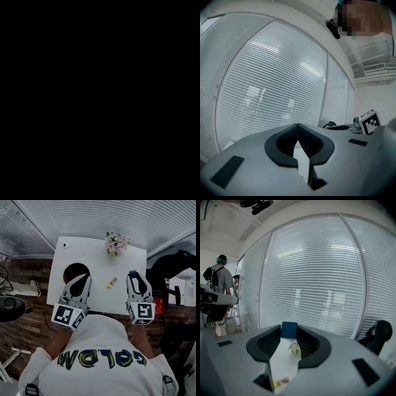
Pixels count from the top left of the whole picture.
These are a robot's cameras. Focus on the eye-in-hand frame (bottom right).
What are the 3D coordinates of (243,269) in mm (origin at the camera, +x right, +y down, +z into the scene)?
(-1202, -638, 886)

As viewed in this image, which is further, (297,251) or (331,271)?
(297,251)

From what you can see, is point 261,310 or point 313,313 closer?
point 313,313

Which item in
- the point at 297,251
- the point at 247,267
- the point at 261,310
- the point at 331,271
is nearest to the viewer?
the point at 331,271

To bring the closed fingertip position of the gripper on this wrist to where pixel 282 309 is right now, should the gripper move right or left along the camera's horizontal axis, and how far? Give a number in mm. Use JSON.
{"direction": "left", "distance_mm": 138}

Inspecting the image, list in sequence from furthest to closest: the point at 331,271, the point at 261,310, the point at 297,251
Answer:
the point at 261,310 → the point at 297,251 → the point at 331,271

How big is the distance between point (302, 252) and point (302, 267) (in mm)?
162

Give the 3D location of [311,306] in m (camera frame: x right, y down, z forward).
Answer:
(0.105, 0.065, 0.454)

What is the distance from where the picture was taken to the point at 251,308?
0.726m

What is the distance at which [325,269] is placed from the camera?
0.407 m

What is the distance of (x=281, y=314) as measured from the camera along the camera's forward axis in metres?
0.552

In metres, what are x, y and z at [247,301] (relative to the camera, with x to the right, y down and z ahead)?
(-0.874, 0.059, 0.785)

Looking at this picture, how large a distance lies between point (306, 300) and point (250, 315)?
0.928m

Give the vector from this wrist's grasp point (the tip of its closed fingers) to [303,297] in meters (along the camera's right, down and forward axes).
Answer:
(0.067, -0.057, 0.368)

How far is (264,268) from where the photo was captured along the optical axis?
631 mm

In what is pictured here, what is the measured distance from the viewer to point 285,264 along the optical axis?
20.87 inches

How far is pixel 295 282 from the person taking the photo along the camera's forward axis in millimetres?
496

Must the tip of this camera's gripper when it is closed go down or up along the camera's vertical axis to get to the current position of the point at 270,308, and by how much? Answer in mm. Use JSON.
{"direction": "down", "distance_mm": 68}

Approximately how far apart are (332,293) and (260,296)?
0.789 m

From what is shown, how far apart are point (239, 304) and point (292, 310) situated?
4.496ft

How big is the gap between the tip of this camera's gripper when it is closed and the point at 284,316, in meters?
0.468

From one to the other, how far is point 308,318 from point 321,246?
2.071 feet

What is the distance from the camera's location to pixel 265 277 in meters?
0.625

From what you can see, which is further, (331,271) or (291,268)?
(291,268)

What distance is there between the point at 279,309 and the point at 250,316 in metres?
0.662

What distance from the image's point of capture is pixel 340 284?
1.222 ft

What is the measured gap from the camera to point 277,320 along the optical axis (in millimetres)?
575
